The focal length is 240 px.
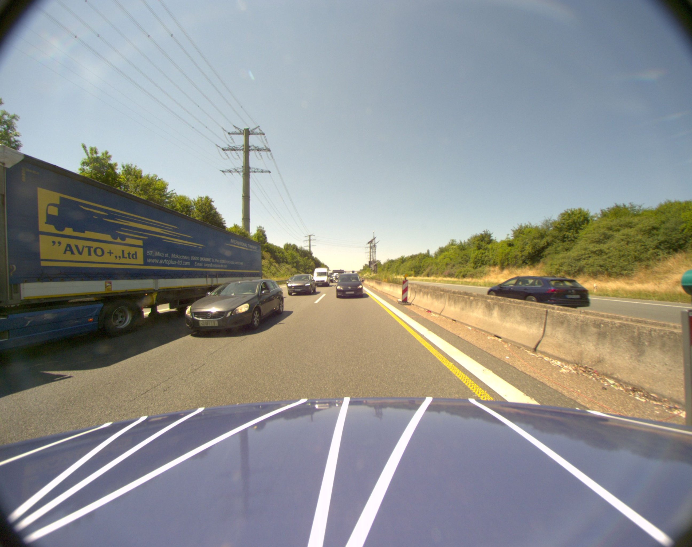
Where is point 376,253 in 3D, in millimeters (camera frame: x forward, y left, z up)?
(34315, -4077, 3218)

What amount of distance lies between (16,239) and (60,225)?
0.78 meters

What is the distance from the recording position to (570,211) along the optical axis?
31.8 metres

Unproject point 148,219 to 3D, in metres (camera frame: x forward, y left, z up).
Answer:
(7.66, 6.27, 1.77)

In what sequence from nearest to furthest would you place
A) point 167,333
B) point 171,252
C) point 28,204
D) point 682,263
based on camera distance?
point 28,204 → point 167,333 → point 171,252 → point 682,263

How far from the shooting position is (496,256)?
45.7 meters

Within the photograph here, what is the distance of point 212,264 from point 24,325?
6683 millimetres

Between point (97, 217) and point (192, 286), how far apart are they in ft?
13.4

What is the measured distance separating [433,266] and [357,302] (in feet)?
213

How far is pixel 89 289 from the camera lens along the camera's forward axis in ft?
19.0

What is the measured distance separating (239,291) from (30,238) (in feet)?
15.6

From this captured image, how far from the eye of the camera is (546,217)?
36256 millimetres

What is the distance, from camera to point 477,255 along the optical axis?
163ft

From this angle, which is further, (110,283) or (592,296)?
(592,296)

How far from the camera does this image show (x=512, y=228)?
44.0 metres

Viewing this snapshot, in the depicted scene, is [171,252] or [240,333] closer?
[240,333]

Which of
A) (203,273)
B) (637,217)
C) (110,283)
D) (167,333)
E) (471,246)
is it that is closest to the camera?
(110,283)

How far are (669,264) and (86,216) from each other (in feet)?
118

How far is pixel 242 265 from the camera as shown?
47.4 ft

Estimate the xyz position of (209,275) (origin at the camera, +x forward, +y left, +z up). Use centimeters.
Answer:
(1095, 623, 4)

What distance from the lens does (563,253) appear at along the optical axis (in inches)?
1143

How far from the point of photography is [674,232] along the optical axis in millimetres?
20835

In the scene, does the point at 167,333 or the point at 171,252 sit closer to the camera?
the point at 167,333
